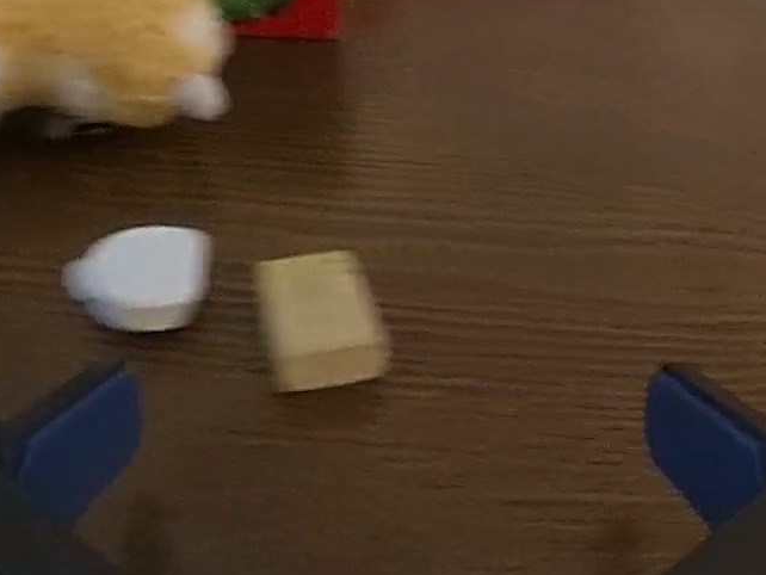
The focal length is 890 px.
Q1. To set a cup at the far left of the pair in the image, next to which object should it go, the stuffed toy or the small beige block near (x=323, y=333)?
A1. the stuffed toy

Q2. Suppose the wrist-camera picture is spun 180 degrees. Of the stuffed toy or the small beige block near (x=323, y=333), which ends up closer to the image's top?
A2. the small beige block

Q3. If you stood behind the lens, would the stuffed toy be on your right compared to the small beige block near (x=323, y=333)?
A3. no

Q4. In a NumPy image array indexed as img[row, col] with row 0 at the top, is the row index of the stuffed toy larger than that of the small beige block near (x=323, y=333)?
A4. no

